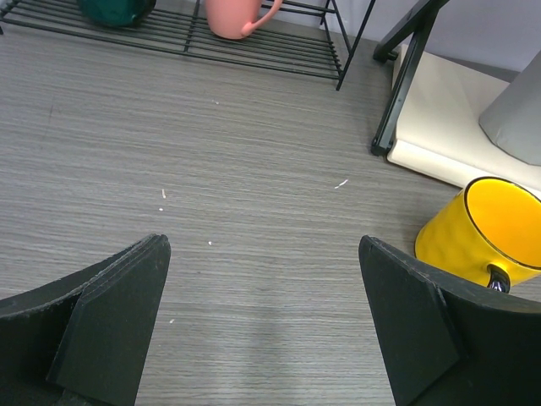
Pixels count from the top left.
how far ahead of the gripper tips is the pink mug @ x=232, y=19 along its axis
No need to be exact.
Around 0.38 metres to go.
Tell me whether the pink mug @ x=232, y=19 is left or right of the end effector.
Hmm, left.
